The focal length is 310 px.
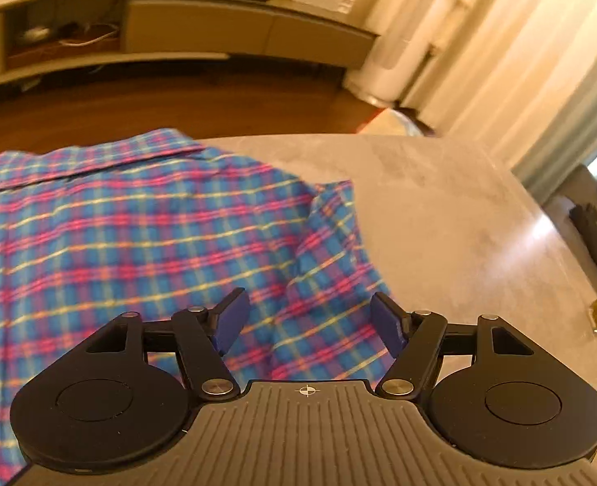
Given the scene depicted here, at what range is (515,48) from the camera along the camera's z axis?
1.055 meters

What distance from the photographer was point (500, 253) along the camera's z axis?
0.300m

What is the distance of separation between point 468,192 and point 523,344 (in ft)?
1.114

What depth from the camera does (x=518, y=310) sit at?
0.253m

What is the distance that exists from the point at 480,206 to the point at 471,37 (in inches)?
62.14

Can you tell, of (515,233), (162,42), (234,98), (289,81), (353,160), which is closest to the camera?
(353,160)

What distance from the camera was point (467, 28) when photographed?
1.213 m

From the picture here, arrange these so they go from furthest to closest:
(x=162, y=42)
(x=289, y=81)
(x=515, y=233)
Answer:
(x=289, y=81) > (x=162, y=42) > (x=515, y=233)

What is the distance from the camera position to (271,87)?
4.266ft

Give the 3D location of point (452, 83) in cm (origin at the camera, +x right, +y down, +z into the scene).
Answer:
(88.0, -91.0, 142.6)

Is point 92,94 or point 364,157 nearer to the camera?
point 364,157

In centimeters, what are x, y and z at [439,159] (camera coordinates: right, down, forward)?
(19.0, -11.3, 37.5)

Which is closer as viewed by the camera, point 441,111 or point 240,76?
point 240,76

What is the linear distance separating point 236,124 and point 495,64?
1.390m

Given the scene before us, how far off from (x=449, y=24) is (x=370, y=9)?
46.3 centimetres

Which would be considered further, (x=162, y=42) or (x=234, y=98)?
(x=234, y=98)

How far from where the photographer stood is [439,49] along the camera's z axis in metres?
1.356

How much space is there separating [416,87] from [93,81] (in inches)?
66.69

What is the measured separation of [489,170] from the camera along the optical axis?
0.449 m

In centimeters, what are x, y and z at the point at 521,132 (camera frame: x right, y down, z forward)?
(115.8, -56.8, 121.2)

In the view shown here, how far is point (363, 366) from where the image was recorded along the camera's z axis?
0.156 m

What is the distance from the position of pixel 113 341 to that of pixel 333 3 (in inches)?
67.71

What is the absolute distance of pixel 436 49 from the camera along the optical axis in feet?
4.451
